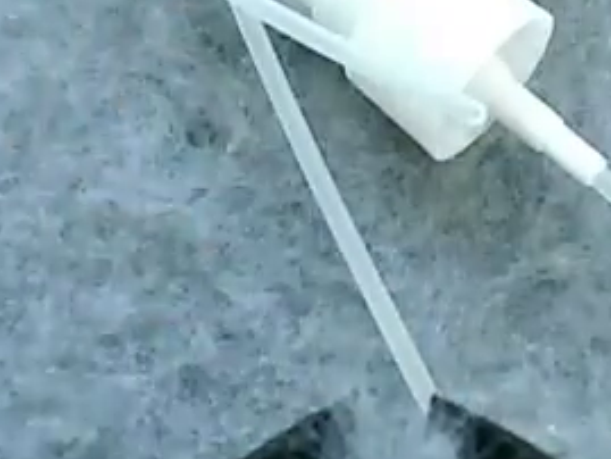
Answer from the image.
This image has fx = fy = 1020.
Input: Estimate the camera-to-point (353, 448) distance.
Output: 13.1 cm
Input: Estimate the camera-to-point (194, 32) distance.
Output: 14.8 cm
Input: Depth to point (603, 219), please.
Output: 13.4 cm
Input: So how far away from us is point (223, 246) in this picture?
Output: 14.2 cm
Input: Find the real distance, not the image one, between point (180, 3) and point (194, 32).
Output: 0.5 cm
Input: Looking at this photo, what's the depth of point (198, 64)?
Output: 14.7 cm
